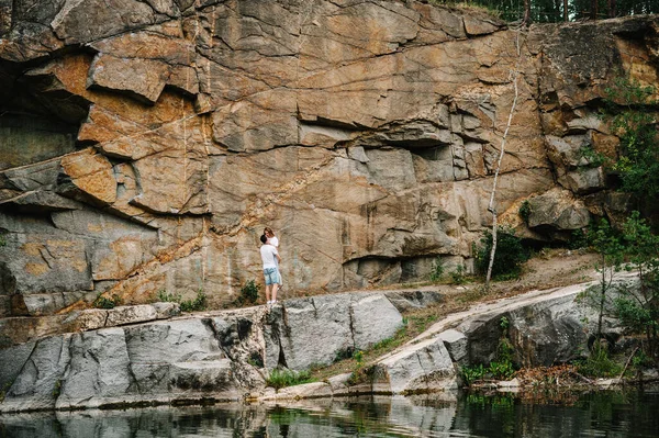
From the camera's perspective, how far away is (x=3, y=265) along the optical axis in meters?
23.3

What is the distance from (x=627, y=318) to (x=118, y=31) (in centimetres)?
1686

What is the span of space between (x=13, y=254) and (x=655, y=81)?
22.6m

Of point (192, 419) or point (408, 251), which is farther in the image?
point (408, 251)

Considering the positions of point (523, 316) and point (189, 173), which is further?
point (189, 173)

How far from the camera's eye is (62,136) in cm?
2567

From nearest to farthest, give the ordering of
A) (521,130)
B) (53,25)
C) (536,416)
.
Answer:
1. (536,416)
2. (53,25)
3. (521,130)

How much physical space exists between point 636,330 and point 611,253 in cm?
227

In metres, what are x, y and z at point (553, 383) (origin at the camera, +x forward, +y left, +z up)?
(20.06, -5.51, -4.06)

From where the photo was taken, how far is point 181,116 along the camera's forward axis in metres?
26.0

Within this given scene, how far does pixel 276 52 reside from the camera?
2698 centimetres

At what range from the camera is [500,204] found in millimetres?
28969

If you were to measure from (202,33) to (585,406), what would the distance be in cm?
1676

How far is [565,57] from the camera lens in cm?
2962

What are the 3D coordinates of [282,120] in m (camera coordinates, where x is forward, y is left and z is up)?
(26.80, 1.54, 3.25)

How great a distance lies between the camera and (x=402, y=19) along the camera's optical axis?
28594 mm

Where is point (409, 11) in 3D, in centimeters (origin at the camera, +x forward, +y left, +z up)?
(2878, -281, 733)

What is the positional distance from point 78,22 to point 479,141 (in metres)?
14.1

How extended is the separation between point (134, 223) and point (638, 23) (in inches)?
747

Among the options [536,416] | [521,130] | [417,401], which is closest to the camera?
[536,416]

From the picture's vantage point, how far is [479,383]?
20359 mm

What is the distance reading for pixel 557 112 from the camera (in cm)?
2961

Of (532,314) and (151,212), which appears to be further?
(151,212)
